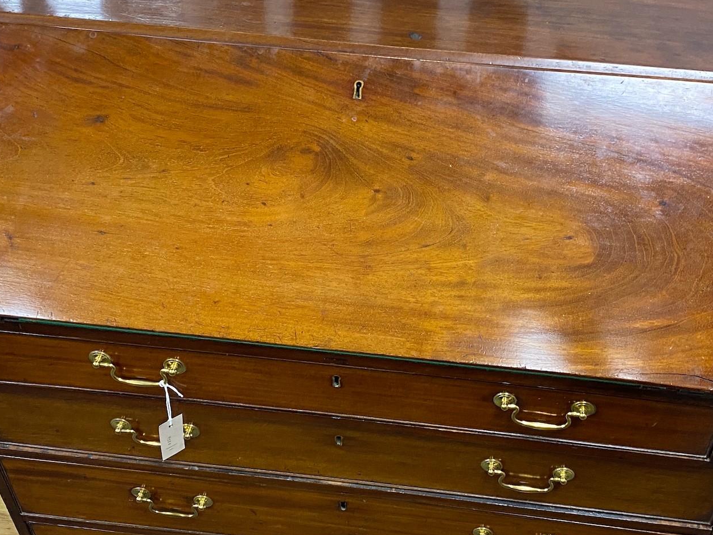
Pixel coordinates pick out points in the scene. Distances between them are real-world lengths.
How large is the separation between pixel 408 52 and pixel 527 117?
0.18 meters

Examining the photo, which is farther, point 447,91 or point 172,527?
point 172,527

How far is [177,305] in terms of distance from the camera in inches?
42.4

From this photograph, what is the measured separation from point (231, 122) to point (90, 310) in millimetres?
306

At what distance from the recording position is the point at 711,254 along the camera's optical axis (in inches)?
40.3

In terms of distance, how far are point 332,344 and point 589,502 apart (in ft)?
1.54

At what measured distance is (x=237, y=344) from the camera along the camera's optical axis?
3.58ft

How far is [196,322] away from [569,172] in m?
0.51

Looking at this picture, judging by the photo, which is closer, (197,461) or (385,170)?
(385,170)

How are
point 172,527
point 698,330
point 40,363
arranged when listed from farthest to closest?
point 172,527, point 40,363, point 698,330

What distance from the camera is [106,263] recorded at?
3.61 feet

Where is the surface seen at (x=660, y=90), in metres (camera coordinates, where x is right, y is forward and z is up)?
(0.38, 1.06, 0.22)

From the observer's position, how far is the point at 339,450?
1216mm

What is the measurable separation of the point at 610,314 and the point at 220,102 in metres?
0.57

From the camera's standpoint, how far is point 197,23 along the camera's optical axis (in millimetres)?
1156

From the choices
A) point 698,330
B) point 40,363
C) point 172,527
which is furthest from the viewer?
point 172,527

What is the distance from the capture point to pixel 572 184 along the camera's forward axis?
1.06 metres

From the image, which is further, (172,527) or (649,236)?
(172,527)

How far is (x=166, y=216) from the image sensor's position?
43.5 inches

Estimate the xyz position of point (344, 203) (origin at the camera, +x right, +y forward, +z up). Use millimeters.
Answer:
(-15, 1086, 81)

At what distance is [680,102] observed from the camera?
1.06 m

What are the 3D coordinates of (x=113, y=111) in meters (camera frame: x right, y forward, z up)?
(-0.32, 1.14, 0.20)

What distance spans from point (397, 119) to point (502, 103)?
14cm
